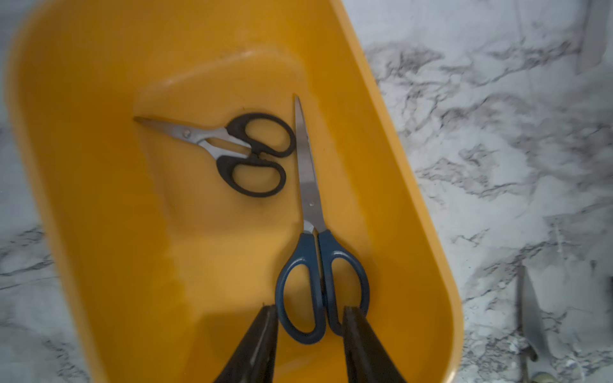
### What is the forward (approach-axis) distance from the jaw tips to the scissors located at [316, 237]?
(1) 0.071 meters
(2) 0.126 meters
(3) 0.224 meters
(1) 0.071 meters

